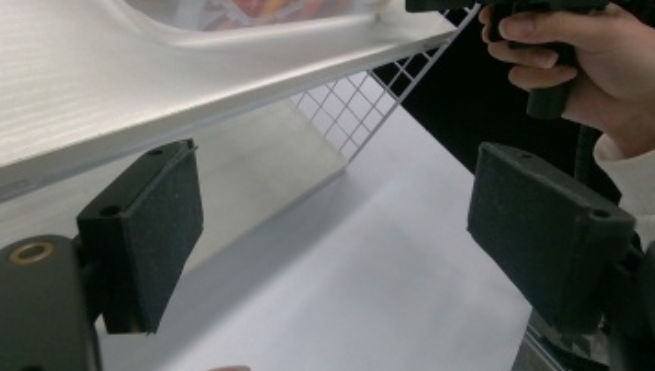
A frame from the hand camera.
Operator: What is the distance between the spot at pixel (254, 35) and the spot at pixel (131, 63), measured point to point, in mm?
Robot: about 65 mm
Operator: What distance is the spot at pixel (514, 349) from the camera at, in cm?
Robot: about 43.9 cm
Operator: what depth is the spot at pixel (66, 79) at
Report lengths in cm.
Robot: about 12.0 cm
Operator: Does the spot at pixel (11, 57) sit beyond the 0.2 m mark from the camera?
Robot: no
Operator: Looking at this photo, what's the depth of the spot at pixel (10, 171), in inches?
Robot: about 3.9 in
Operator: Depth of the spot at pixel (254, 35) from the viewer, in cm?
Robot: about 18.4 cm
